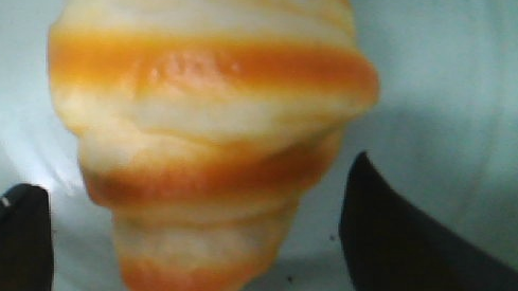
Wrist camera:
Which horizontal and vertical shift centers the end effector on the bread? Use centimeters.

right by 0.3, up by 3.5

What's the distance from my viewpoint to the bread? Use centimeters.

10.1

